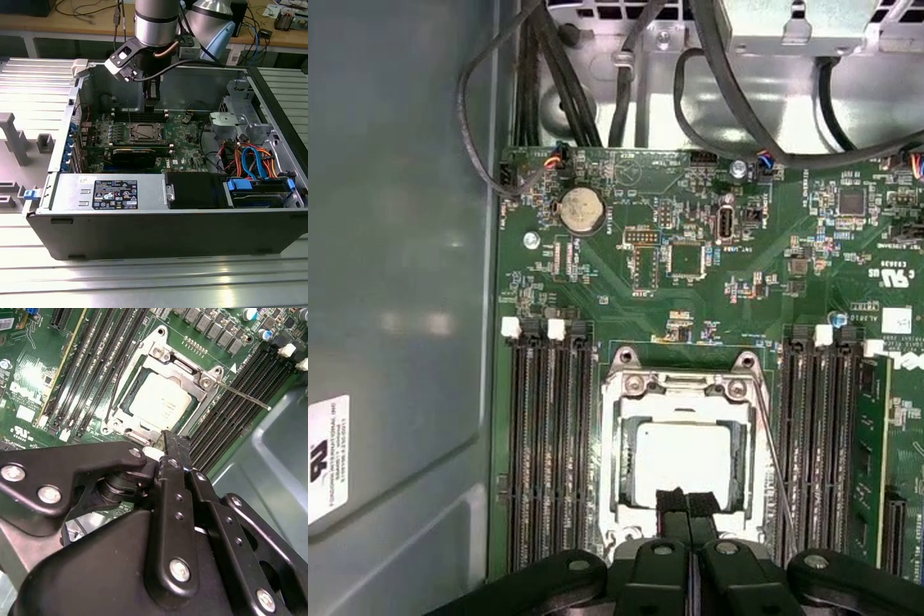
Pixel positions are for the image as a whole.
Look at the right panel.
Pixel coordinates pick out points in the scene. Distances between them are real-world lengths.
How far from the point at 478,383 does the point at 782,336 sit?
0.459 ft

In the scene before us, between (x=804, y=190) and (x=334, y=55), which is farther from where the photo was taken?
(x=804, y=190)

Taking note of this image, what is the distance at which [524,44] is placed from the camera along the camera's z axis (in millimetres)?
254

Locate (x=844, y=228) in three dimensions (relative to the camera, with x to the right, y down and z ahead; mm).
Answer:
(104, -36, 223)

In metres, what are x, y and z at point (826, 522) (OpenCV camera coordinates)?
(0.096, 0.097, 0.221)

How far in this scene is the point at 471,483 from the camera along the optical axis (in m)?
0.23

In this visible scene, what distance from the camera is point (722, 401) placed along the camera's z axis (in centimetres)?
22.3

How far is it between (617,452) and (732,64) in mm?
192

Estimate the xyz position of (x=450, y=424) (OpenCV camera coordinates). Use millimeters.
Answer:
(-66, 46, 207)

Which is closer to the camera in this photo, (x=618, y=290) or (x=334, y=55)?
(x=334, y=55)

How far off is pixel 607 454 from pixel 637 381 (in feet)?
0.13

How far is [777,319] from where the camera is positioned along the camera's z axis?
0.23 metres

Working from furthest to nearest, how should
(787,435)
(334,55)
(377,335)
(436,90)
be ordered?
(787,435)
(436,90)
(377,335)
(334,55)

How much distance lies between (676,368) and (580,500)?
0.250 ft

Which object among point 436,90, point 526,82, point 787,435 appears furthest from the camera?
point 526,82

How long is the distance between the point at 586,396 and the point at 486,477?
6.2cm

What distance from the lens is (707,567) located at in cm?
10.3

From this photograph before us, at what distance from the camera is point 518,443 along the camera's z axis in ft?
0.78

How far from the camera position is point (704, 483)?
223 millimetres

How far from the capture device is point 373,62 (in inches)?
5.91

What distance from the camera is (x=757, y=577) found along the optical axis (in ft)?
0.31

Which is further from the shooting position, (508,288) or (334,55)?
(508,288)

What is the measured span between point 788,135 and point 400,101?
16.9 centimetres
